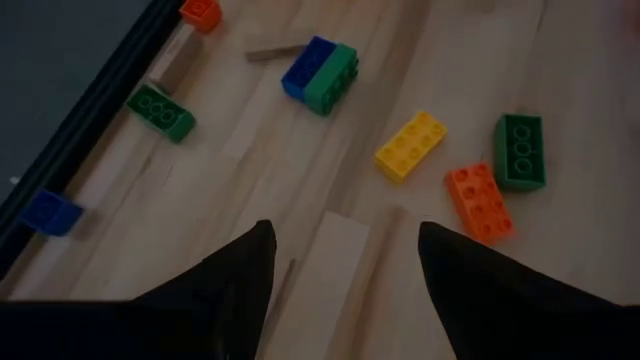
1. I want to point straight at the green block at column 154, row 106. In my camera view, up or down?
The answer is up.
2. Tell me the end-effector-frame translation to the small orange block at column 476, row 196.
The TCP reaches the small orange block at column 476, row 196 after a tool-frame translation of 11.5 centimetres right, 4.5 centimetres down and 14.7 centimetres forward.
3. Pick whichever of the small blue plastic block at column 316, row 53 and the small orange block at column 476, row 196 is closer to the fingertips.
The small orange block is nearest.
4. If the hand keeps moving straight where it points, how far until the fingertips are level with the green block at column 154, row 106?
22.7 centimetres more.
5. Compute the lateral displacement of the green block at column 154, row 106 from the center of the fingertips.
17.7 centimetres left, roughly.
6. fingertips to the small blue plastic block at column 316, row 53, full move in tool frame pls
Shift 1.7 centimetres left, 6.7 centimetres up and 25.1 centimetres forward.
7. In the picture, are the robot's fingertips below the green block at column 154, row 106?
Yes.
